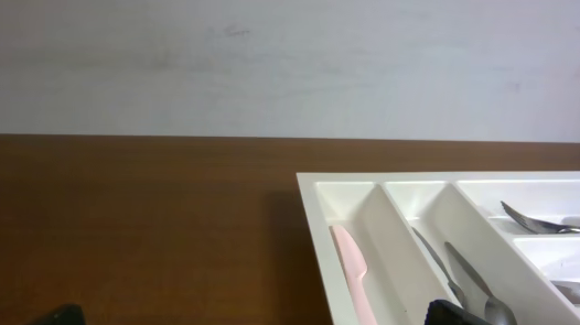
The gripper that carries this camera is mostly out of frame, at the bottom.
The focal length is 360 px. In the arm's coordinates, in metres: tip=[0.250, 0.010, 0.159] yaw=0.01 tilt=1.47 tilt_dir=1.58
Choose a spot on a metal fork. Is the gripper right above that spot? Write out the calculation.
Metal fork: at (537, 226)
Where the gripper would land: below the picture
Gap right in the picture ~ 0.310 m
Gap up in the picture ~ 0.250 m
Picture right, in the arm's axes = (cos(yaw), sin(yaw)) = (cos(0.01), sin(0.01)) = (1.000, 0.010)
Picture up, in the arm's axes = (-sin(yaw), cos(yaw)) = (-0.010, 1.000)
Move = gap right * picture right + gap up * picture up = 0.310 * (1.000, 0.010) + 0.250 * (-0.010, 1.000) = (0.307, 0.253) m
Target = tip + move = (0.250, 0.010) + (0.307, 0.253) = (0.557, 0.263) m
Length of the move = sqrt(0.307**2 + 0.253**2) = 0.398 m
Lined up (within 0.02 m)? 0.398 >= 0.02, so no
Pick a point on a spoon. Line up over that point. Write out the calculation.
Spoon: at (497, 313)
Where the gripper would land: below the picture
Gap right in the picture ~ 0.206 m
Gap up in the picture ~ 0.140 m
Picture right, in the arm's axes = (cos(yaw), sin(yaw)) = (cos(0.01), sin(0.01)) = (1.000, 0.010)
Picture up, in the arm's axes = (-sin(yaw), cos(yaw)) = (-0.010, 1.000)
Move = gap right * picture right + gap up * picture up = 0.206 * (1.000, 0.010) + 0.140 * (-0.010, 1.000) = (0.205, 0.142) m
Target = tip + move = (0.250, 0.010) + (0.205, 0.142) = (0.455, 0.152) m
Length of the move = sqrt(0.205**2 + 0.142**2) = 0.249 m
Already lined up (within 0.02 m)? 0.249 >= 0.02, so no
